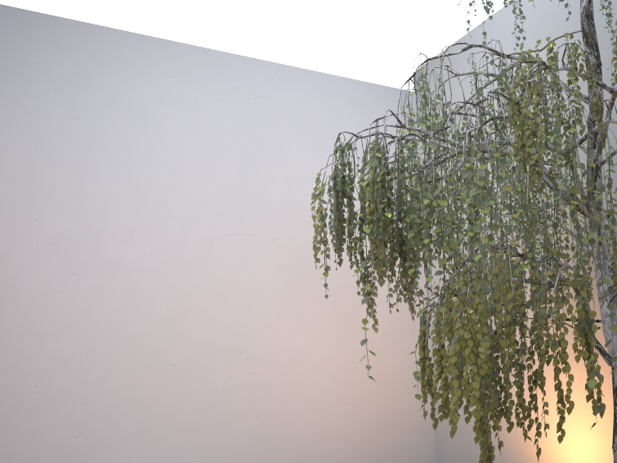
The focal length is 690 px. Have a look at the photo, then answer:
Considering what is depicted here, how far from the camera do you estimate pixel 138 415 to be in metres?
4.30

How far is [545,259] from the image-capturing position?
209 centimetres

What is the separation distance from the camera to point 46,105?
450 cm

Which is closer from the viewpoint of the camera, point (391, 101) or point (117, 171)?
point (117, 171)

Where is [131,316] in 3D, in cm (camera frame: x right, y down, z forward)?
(-95, 49, 440)

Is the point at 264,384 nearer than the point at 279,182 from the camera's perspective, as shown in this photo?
Yes

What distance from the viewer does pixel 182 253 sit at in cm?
458

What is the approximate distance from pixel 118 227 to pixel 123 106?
72 centimetres

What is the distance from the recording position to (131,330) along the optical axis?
439cm

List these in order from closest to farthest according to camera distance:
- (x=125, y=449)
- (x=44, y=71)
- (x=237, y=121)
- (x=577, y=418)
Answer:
(x=577, y=418), (x=125, y=449), (x=44, y=71), (x=237, y=121)

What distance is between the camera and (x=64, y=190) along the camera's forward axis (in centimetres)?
443

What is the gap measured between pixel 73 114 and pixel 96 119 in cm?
10

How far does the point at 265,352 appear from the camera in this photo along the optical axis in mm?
4633

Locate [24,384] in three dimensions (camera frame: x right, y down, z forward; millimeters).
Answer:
(-1383, 804, 4147)

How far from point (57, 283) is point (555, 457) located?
292 centimetres

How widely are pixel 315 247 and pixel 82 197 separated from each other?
2.01 meters

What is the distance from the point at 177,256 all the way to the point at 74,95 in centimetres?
103

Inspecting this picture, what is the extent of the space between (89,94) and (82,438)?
1.92m

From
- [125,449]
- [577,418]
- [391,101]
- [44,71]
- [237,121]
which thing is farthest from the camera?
[391,101]

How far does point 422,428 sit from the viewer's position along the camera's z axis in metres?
4.93

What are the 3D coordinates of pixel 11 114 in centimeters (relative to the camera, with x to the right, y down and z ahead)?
(-150, -60, 442)

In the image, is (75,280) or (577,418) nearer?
(577,418)

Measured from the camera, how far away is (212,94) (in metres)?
4.87
